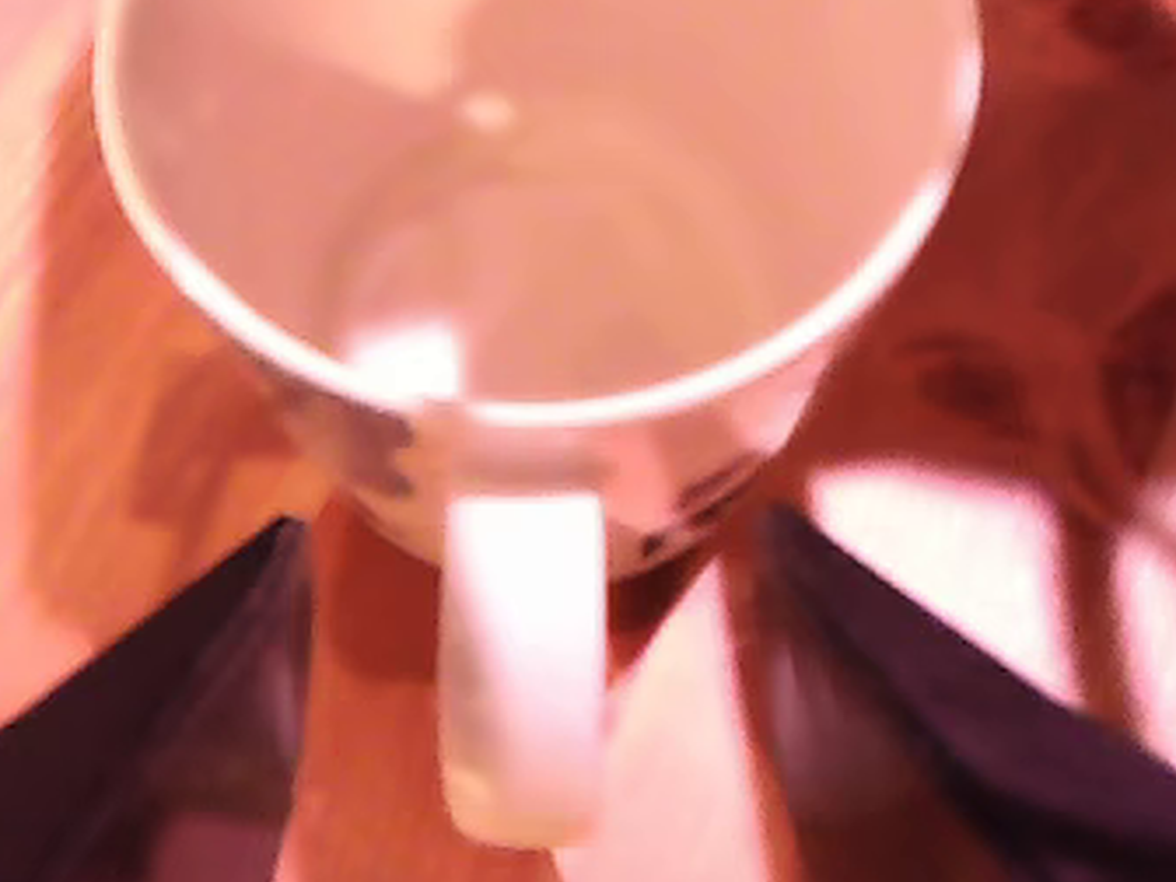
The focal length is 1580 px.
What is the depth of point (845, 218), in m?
0.17
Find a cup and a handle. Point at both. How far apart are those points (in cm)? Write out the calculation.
Cup: pixel (540, 29), depth ≈ 20.4 cm
Handle: pixel (526, 554), depth ≈ 13.7 cm
Difference in the image plane ≈ 5.4 cm
Depth difference = 20.4 − 13.7 = 6.7 cm
Straight-line distance = √(difference in the image plane² + depth difference²) = √(5.4² + 6.7²) = 8.6 cm
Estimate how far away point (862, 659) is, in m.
0.10
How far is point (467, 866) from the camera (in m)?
0.19
